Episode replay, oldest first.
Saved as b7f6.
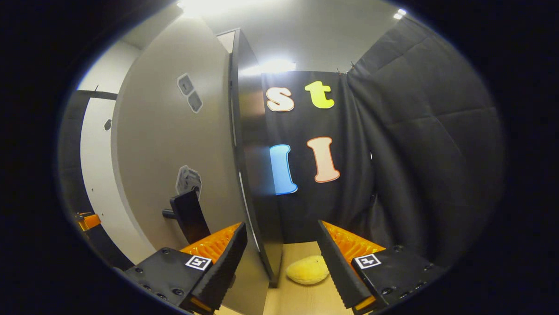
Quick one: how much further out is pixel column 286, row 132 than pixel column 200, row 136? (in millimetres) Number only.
736
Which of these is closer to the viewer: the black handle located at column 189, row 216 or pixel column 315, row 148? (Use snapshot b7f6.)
black handle located at column 189, row 216
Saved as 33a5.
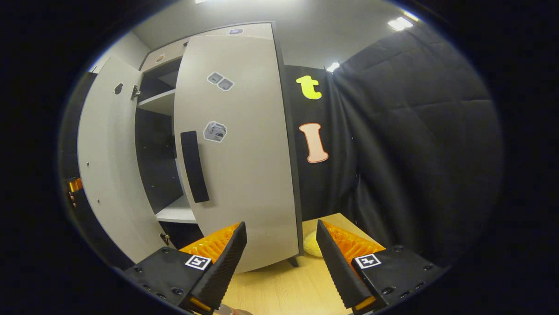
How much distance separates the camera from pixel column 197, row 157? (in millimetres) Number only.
250
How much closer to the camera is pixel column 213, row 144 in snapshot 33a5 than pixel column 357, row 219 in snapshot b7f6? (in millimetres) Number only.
575
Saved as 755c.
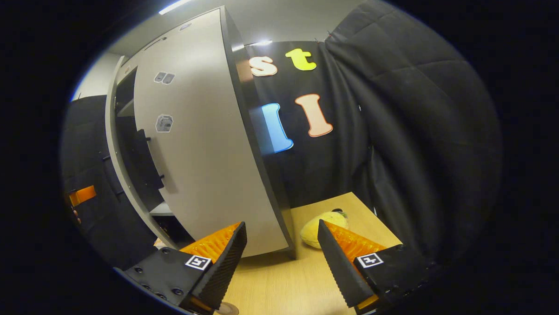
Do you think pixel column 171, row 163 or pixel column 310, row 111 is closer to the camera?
pixel column 171, row 163
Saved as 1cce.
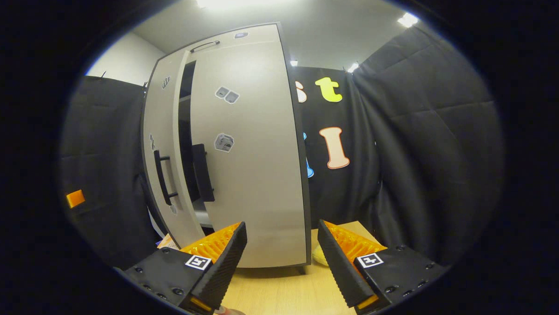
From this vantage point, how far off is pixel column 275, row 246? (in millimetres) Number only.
332
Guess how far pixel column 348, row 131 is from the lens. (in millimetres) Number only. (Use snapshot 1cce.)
1026
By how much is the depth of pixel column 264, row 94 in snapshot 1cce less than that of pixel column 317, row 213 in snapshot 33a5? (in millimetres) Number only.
735
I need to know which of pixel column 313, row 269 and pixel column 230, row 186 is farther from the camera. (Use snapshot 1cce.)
pixel column 313, row 269
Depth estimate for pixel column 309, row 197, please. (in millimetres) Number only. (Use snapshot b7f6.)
878
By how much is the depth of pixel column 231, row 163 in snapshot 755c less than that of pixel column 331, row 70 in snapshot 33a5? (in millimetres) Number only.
958
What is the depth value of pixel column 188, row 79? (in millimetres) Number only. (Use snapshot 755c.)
220
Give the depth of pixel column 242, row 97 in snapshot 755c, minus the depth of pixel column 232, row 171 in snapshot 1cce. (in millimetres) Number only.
-43
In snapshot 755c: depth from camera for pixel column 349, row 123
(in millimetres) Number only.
916
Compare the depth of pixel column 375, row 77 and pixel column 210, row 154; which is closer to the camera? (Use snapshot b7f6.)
pixel column 210, row 154
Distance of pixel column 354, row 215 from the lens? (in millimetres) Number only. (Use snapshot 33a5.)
998
